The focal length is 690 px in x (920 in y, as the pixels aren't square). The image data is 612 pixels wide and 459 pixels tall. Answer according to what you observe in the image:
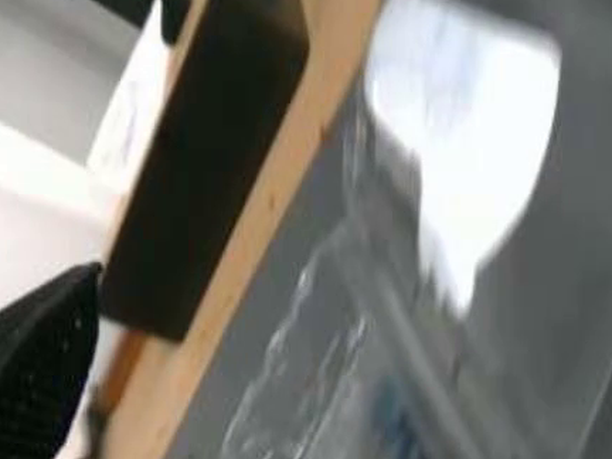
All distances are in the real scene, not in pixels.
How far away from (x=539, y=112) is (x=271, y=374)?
0.650ft

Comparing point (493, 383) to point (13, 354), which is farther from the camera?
point (493, 383)

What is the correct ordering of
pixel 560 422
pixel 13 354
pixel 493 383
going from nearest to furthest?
pixel 13 354 < pixel 560 422 < pixel 493 383

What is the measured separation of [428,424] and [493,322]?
0.037 m

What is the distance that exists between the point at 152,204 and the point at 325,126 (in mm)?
154

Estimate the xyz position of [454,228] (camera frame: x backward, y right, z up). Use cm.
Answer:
(-26.2, 5.7, 0.0)

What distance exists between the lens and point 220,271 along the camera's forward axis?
53.1 centimetres

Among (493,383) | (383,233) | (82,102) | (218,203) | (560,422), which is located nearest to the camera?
(560,422)

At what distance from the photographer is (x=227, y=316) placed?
0.482 metres

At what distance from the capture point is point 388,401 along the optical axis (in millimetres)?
268

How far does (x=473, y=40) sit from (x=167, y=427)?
1.156 feet

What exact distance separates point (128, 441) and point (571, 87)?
51.6 cm

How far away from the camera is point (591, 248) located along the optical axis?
0.196 m

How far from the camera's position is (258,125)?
0.493 m

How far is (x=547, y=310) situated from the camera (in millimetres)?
205

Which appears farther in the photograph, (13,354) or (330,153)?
(330,153)

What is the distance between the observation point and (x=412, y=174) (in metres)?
0.304

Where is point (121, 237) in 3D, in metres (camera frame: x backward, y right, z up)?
(-0.510, -0.135, -0.005)

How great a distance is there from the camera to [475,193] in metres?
0.256

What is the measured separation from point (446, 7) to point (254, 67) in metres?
0.184

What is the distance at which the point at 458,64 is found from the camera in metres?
0.296

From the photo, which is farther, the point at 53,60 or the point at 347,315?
the point at 53,60

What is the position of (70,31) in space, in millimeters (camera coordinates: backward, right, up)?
(-778, -262, 164)
